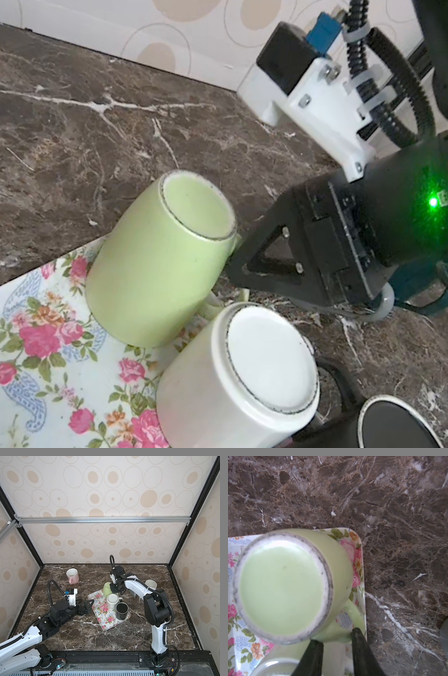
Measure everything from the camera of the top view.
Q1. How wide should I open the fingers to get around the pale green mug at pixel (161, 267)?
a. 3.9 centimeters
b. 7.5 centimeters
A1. b

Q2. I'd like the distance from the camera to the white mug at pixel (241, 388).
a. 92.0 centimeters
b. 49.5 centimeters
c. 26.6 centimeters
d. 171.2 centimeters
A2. c

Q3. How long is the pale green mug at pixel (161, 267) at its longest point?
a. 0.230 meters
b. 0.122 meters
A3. b

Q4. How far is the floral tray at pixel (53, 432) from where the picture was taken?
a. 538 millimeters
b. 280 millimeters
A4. b

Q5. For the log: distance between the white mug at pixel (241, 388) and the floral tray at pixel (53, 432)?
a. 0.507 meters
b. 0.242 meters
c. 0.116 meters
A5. c

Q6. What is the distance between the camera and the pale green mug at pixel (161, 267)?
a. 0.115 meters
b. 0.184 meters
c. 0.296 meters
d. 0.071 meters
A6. c

